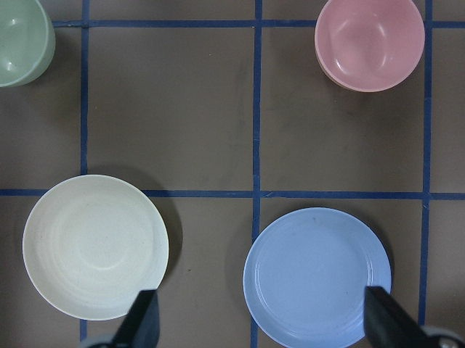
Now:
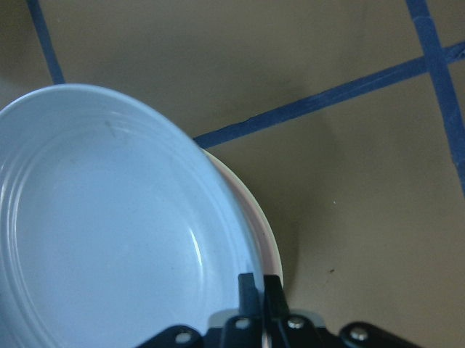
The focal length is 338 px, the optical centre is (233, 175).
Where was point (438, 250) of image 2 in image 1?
[235, 272]
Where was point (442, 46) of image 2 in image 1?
[260, 190]
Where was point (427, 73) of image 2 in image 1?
[252, 198]
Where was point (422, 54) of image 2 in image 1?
[252, 190]
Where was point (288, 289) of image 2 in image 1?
[166, 274]
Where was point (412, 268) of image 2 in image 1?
[223, 277]
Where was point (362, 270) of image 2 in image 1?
[202, 273]
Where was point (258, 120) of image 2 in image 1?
[179, 192]
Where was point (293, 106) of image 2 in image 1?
[196, 192]
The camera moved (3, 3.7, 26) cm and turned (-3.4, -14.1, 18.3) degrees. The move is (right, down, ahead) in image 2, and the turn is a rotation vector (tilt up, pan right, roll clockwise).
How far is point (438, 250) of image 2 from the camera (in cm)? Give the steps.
Match in image 1: (235, 272)
Lens distortion: small
Without the rotation = (235, 272) rotated by (3.4, 14.1, -18.3) degrees = (347, 235)
Parallax in x = 347 − 438 = -91 px
Pixels from centre = 347 − 233 = 114 px
Depth = (focal length × move right − pixels from centre × move ahead) / parallax = (338 × 3 − 114 × 26) / (-91) = (1014 − 2964) / (-91) = -1950 / (-91) = 21.4 cm
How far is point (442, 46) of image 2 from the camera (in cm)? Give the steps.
Match in image 1: (260, 190)
Lens distortion: small
Without the rotation = (260, 190) rotated by (3.4, 14.1, -18.3) degrees = (346, 147)
Parallax in y = 147 − 46 = 101 px
Pixels from centre = 147 − 175 = -28 px
Depth = (focal length × move down − pixels from centre × move ahead) / parallax = (338 × 3.7 − (-28) × 26) / 101 = (1250.6 − (-728)) / 101 = 1978.6 / 101 = 19.6 cm
